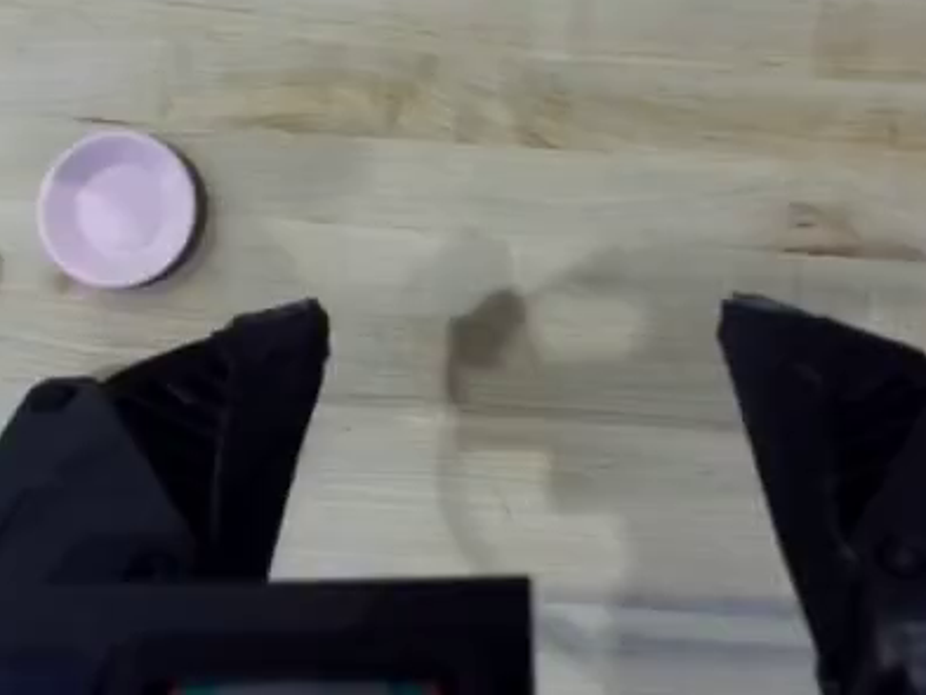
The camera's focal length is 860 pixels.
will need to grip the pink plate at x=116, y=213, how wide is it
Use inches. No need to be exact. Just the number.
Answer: 3
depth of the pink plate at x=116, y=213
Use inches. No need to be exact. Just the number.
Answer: 17
